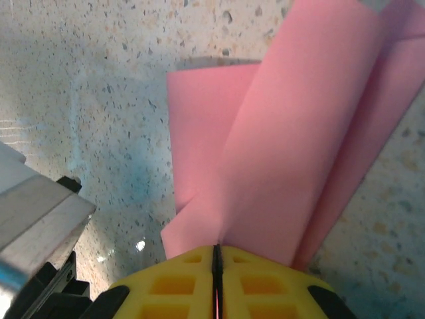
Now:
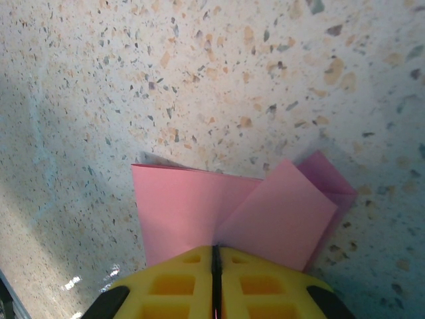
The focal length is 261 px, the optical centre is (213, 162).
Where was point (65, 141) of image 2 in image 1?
[88, 70]
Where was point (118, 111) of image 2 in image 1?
[133, 7]
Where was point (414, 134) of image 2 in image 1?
out of view
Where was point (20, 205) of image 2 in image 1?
[50, 166]
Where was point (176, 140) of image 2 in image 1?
[185, 5]
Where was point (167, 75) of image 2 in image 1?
out of view
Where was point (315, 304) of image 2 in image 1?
on the gripper
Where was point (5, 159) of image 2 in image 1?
[39, 122]
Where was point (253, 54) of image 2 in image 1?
out of view
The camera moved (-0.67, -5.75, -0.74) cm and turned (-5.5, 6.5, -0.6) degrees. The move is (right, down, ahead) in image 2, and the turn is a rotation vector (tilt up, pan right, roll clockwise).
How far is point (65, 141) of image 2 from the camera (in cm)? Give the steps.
In image 1: (88, 70)
Lens distortion: small
With the camera's turn undone = (88, 70) rotated by (5.5, -6.5, 0.6) degrees = (44, 32)
Disparity in y = 32 - 141 = -109 px
Pixels from centre = 32 - 162 = -130 px
Depth = (focal length · move down - pixels from centre · move ahead) / disparity = (261 · (-5.75) - (-130) · (-0.74)) / (-109) = (-1500.75 - 96.2) / (-109) = -1596.95 / (-109) = 14.7 cm
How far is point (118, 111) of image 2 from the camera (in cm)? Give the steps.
In image 1: (133, 7)
Lens distortion: small
With the camera's turn undone = (133, 7) rotated by (5.5, -6.5, 0.6) degrees = (94, -38)
Disparity in y = -38 - 111 = -149 px
Pixels from centre = -38 - 162 = -200 px
Depth = (focal length · move down - pixels from centre · move ahead) / disparity = (261 · (-5.75) - (-200) · (-0.74)) / (-149) = (-1500.75 - 148) / (-149) = -1648.75 / (-149) = 11.1 cm
